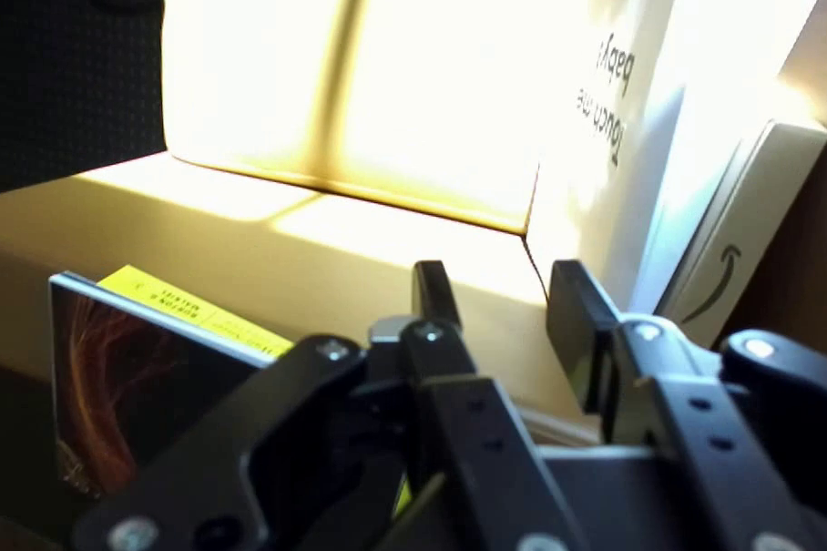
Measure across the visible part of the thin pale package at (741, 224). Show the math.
True span ≈ 3.2 cm
Edges: (710, 207), (772, 241)
Span in pixels = √((772 − 710)² + (241 − 207)²) = 71 px
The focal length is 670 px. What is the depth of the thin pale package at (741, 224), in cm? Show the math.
Distance from the camera = focal length × true span / span in pixels = 670 × 3.2 / 71 = 30.2 cm
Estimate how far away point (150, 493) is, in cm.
8.6
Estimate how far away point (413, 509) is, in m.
0.088
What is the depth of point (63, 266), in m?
0.442
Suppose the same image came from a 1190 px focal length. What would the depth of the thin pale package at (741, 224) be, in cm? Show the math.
Distance from the camera = focal length × true span / span in pixels = 1190 × 3.2 / 71 = 53.6 cm
